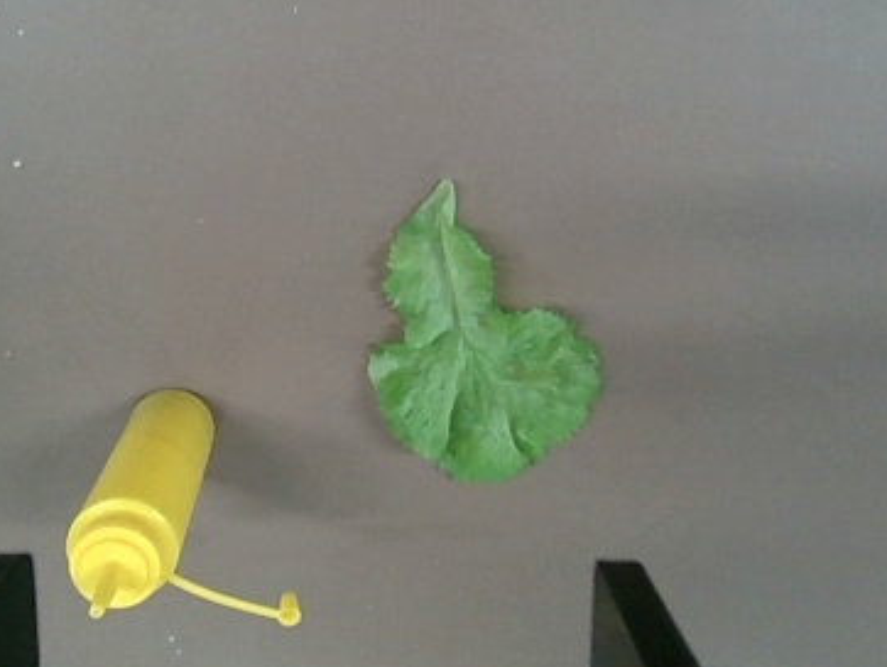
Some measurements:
If the robot collected items in top-down order as shown in the photo, which of the green lettuce leaf or the yellow squeeze bottle at pixel x=126, y=533 would be collected earlier?
Answer: The green lettuce leaf.
Suppose the green lettuce leaf is moved to where the yellow squeeze bottle at pixel x=126, y=533 now sits. Which way does it go in the image, right or left?
Answer: Left.
To group a napkin with the yellow squeeze bottle at pixel x=126, y=533, which side of the photo, left or right, should it be placed on?
Answer: Left.
